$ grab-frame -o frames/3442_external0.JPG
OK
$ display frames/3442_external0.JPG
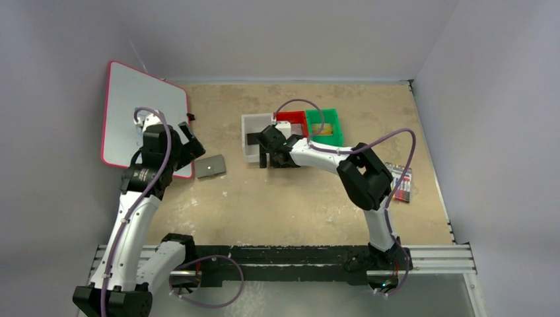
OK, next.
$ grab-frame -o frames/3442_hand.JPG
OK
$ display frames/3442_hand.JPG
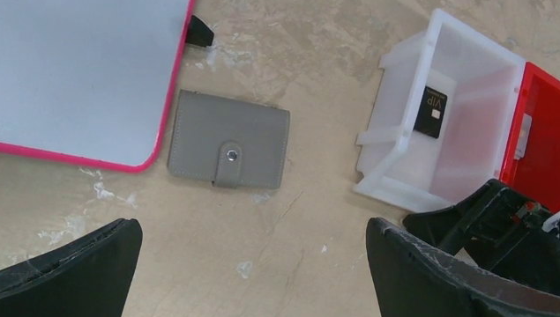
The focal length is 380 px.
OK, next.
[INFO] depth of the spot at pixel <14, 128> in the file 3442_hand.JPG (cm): 25.8
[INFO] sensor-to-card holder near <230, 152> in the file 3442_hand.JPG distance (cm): 33.8
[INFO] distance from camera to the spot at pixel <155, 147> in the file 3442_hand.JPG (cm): 31.3
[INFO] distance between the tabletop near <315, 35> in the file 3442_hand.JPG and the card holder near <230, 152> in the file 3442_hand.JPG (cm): 15.7
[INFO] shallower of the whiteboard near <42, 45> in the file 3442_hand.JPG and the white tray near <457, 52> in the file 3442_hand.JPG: whiteboard
